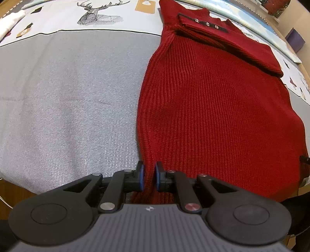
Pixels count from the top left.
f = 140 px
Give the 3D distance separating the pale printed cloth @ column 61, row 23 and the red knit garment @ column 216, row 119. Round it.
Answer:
roughly 43 cm
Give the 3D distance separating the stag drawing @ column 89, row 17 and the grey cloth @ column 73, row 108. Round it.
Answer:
roughly 28 cm
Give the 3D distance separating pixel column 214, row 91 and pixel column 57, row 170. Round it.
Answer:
roughly 26 cm
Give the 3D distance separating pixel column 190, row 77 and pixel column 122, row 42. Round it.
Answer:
roughly 15 cm
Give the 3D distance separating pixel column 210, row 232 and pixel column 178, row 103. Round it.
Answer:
roughly 17 cm
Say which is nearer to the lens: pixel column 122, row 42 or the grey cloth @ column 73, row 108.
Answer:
the grey cloth @ column 73, row 108
